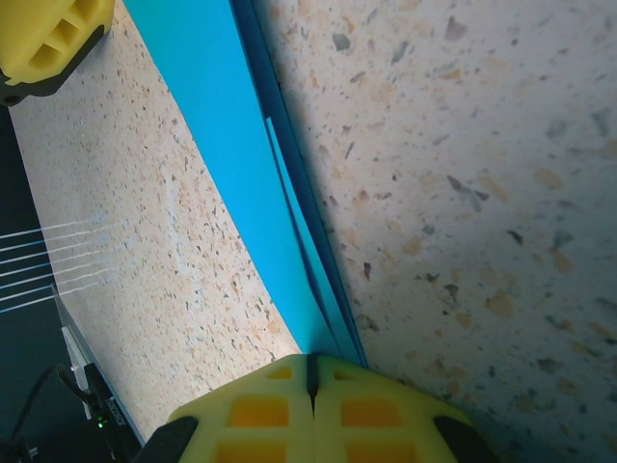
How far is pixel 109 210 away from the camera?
213 millimetres

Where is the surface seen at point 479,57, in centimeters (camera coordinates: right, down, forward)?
(2.3, -2.4, 5.0)

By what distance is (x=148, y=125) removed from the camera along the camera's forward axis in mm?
139

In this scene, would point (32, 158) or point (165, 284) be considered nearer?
point (165, 284)

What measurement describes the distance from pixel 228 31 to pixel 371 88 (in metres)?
0.040

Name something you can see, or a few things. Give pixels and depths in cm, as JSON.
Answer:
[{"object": "speckled table", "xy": [462, 154], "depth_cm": 5.5}, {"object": "paper plane", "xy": [222, 126], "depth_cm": 9.7}]

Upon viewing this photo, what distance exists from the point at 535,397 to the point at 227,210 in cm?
8.7

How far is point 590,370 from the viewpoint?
4.9 cm

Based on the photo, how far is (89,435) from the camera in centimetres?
34.9

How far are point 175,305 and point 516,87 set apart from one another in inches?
6.11

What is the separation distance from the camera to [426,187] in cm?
6.1

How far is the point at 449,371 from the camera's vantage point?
0.066m

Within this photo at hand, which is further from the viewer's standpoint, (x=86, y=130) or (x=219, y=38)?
(x=86, y=130)

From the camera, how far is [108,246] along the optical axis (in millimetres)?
236

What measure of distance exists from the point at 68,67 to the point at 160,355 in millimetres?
146

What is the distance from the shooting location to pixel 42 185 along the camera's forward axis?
393mm

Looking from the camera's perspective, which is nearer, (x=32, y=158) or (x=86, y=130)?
(x=86, y=130)

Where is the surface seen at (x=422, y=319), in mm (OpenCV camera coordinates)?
(20, 15, 68)
